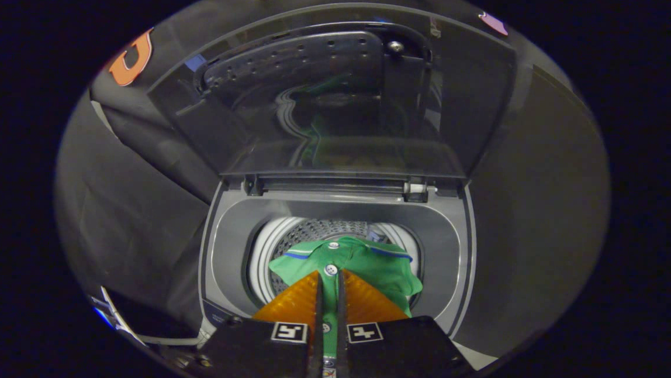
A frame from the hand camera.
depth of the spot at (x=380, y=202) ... 7 inches
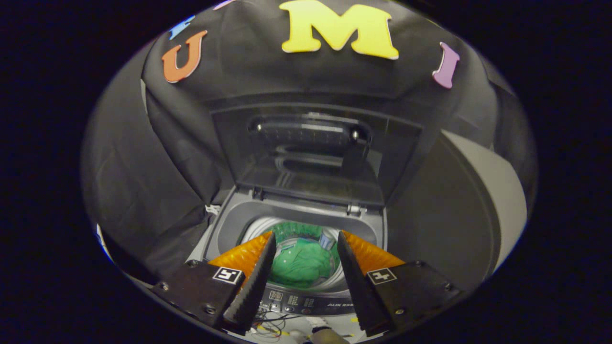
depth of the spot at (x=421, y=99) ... 15 inches
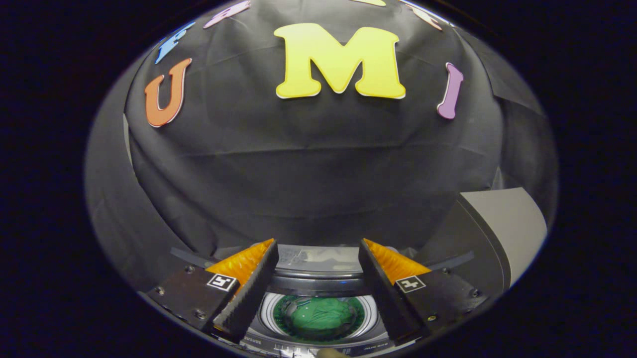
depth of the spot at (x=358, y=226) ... 26 inches
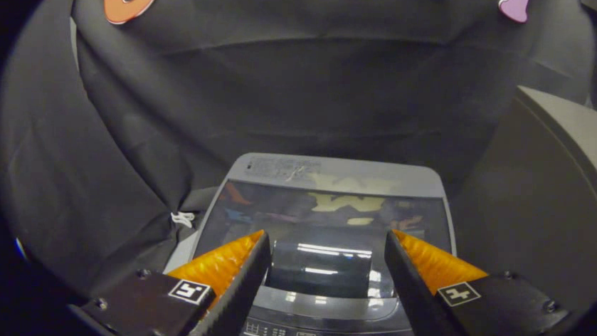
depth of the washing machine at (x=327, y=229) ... 11 inches
